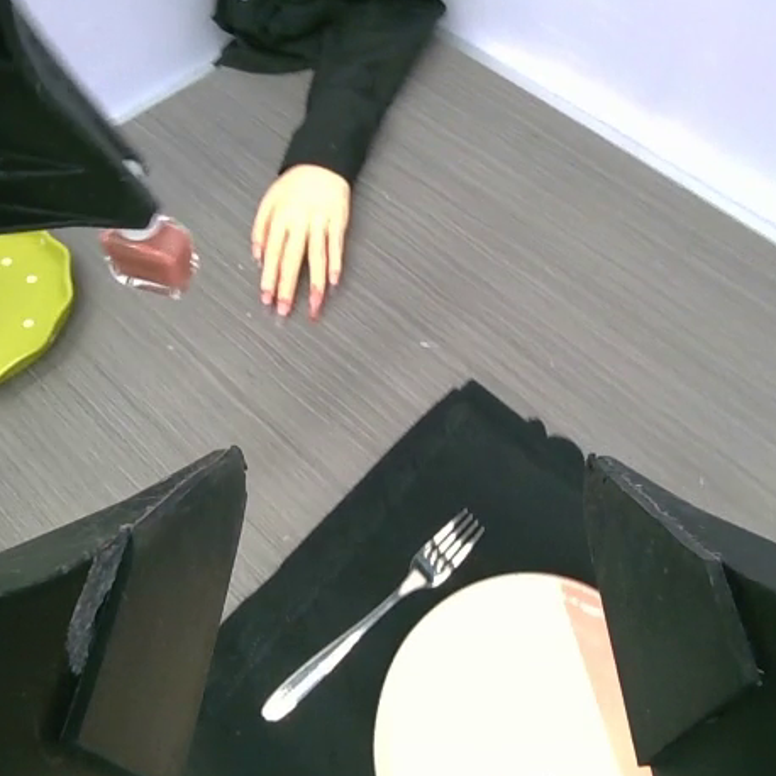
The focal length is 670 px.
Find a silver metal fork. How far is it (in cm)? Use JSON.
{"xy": [441, 556], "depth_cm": 49.0}
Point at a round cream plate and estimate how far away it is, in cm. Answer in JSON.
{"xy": [500, 705], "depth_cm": 43.9}
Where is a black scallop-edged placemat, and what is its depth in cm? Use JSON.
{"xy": [475, 458], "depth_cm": 52.7}
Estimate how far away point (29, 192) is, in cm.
21.4
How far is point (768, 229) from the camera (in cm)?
66.1
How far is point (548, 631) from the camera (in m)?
0.462
